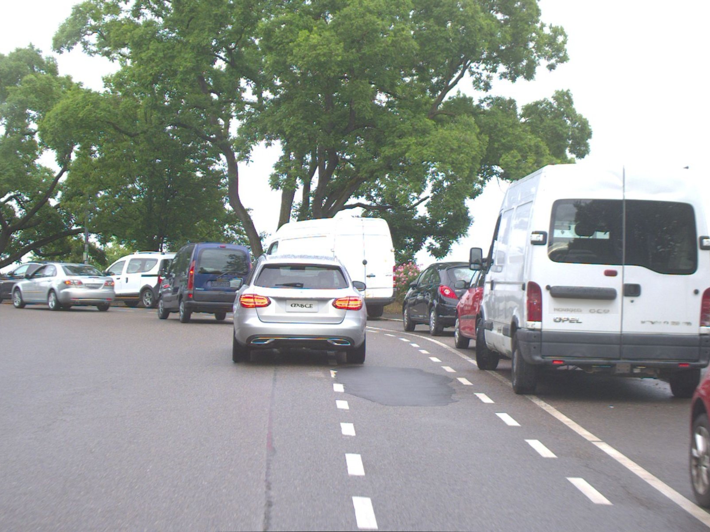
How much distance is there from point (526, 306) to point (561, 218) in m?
1.19

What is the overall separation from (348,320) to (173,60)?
93.3ft

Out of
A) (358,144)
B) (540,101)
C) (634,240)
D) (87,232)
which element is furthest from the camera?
(87,232)

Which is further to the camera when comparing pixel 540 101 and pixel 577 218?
pixel 540 101

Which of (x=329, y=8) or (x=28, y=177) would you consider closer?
(x=329, y=8)

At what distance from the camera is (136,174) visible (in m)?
56.2

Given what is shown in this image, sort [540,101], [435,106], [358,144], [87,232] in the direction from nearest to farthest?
[358,144] → [435,106] → [540,101] → [87,232]

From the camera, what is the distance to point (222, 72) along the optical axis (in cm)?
5467

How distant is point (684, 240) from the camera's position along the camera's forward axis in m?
16.1

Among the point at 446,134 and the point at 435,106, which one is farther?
the point at 435,106

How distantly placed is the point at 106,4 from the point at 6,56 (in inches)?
442

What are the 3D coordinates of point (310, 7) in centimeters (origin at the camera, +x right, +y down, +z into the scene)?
(-127, -737, 4361)

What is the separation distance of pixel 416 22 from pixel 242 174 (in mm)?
11370

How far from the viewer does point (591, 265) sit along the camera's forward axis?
15535 mm

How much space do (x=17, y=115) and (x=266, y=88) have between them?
15.5 meters

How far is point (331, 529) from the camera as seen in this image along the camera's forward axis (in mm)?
8114

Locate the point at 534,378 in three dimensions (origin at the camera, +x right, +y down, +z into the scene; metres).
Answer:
(1.91, 1.19, 16.14)

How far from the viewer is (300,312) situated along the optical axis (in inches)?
752

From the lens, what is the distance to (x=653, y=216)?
17.4 meters

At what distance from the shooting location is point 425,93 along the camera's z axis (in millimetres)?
55003

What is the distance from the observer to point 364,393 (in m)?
16.0

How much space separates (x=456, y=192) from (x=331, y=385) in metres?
27.6

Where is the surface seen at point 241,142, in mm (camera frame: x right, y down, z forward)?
(-3930, -4232, 52531)
